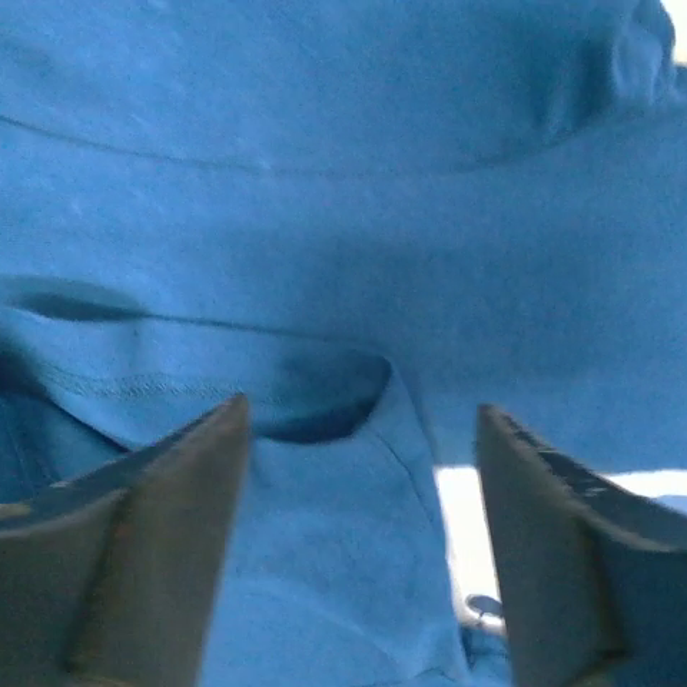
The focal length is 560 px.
Please check if the fingers are aligned to the blue cloth located at x=371, y=215 within 0.05 m. True or false?
Answer:
true
the depth at the blue cloth located at x=371, y=215? (in m)
Answer:
0.158
